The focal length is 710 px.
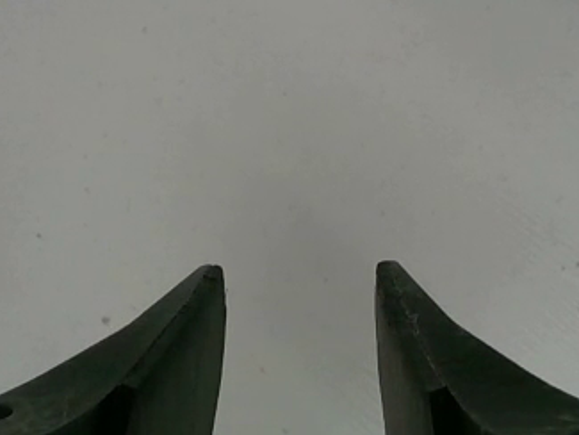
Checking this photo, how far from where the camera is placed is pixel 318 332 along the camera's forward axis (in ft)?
1.22

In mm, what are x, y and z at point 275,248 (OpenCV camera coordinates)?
(-7, 16, 378)

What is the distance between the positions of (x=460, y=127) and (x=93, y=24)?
0.742ft

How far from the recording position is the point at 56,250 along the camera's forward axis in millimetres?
443

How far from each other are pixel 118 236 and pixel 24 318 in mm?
95

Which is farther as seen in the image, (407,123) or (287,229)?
(287,229)

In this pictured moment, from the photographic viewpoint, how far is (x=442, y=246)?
339mm

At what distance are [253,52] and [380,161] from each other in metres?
0.09

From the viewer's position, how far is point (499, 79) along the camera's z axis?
320mm

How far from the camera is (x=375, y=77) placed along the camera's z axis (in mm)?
346

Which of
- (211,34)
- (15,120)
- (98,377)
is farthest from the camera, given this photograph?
(15,120)

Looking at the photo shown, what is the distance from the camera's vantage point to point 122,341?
3.99 inches

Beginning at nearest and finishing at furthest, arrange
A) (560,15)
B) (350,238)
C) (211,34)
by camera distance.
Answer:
(560,15) → (350,238) → (211,34)

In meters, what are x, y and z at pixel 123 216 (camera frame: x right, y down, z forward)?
(-0.097, -0.001, 0.419)

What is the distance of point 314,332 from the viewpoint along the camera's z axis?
1.223 feet

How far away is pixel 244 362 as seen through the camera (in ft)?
1.29

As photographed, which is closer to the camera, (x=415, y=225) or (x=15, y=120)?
(x=415, y=225)

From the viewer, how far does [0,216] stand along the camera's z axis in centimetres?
46.1

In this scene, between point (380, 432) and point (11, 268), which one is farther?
point (11, 268)

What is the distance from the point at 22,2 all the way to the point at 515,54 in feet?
0.99

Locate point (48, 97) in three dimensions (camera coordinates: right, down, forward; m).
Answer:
(-0.147, -0.074, 0.435)

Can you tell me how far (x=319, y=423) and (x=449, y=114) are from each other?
0.17 meters

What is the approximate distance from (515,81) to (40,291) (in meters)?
0.31
